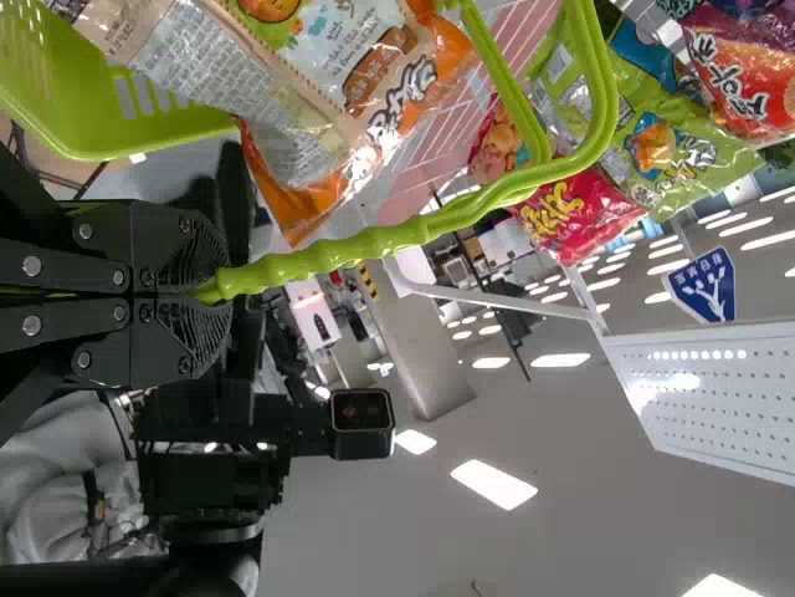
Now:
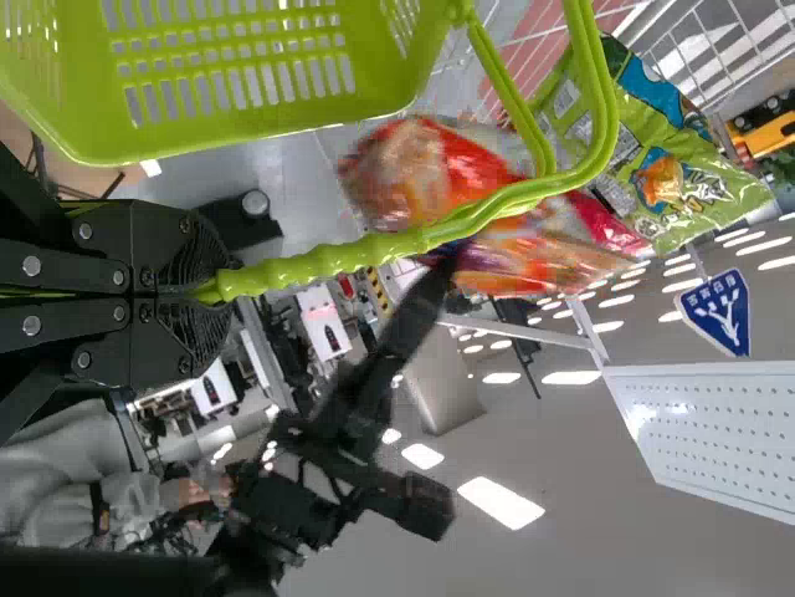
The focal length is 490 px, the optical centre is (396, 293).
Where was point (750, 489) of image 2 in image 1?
[751, 450]
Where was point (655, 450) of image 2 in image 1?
[655, 418]
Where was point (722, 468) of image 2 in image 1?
[722, 431]
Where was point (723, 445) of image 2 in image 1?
[724, 409]
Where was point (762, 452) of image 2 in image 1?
[762, 412]
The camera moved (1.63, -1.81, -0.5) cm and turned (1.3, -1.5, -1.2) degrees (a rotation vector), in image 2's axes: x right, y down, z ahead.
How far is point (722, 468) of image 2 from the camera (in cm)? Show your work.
In image 1: (722, 431)
Lens distortion: small
Without the rotation = (722, 431) rotated by (-1.3, 1.5, 1.2) degrees = (740, 453)
Disparity in x = 740 - 722 = 18 px
Pixels from centre = 740 - 396 = 344 px
Depth = (focal length · move right - pixels from centre · move ahead) / disparity = (490 · 1.63 - 344 · (-0.5)) / 18 = (798.7 - (-172)) / 18 = 970.7 / 18 = 53.9 cm
